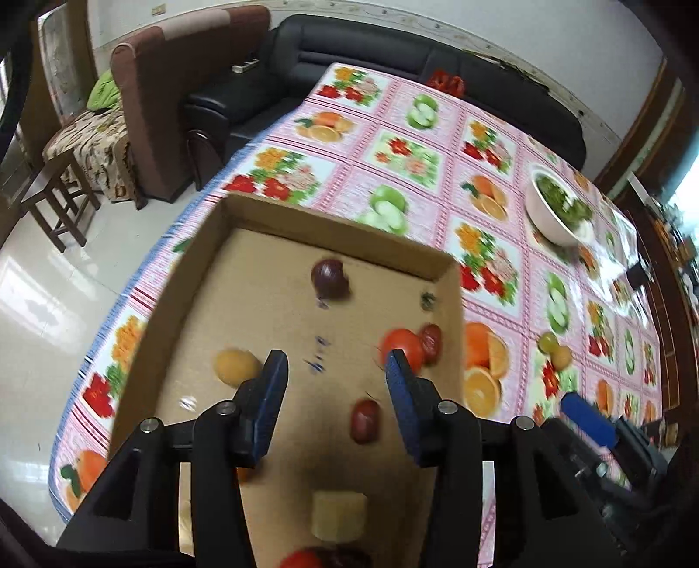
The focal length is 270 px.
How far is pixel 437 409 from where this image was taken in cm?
7.4

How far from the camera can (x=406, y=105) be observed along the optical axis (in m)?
0.350

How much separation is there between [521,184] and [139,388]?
53.7 centimetres

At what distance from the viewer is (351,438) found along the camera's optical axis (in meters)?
0.160

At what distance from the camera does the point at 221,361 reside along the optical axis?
0.152 m

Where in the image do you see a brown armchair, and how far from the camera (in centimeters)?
(175, 88), 76.5 centimeters

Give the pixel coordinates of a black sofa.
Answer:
[350, 48]

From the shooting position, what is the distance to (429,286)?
0.231 meters

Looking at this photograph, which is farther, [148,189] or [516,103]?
[148,189]

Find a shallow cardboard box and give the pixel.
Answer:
(450, 306)

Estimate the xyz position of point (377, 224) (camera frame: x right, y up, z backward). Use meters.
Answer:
(0.041, 0.062, -0.261)

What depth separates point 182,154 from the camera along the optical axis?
1.076m

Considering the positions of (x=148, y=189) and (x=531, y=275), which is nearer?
(x=531, y=275)

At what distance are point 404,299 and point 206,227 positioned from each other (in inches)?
6.72

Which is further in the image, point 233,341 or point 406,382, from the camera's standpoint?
point 233,341

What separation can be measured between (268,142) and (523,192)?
390 mm

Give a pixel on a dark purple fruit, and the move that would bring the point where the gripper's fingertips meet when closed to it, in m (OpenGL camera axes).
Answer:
(330, 278), offset (-0.004, 0.040, -0.066)

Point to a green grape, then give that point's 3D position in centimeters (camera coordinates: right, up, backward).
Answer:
(548, 342), at (22.0, -5.8, -21.0)

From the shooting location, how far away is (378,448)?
0.159 m

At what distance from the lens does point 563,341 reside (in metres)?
0.229

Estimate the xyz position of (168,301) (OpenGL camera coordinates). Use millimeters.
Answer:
(-115, -10, -160)

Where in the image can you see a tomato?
[403,344]

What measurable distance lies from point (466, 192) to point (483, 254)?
0.102 meters
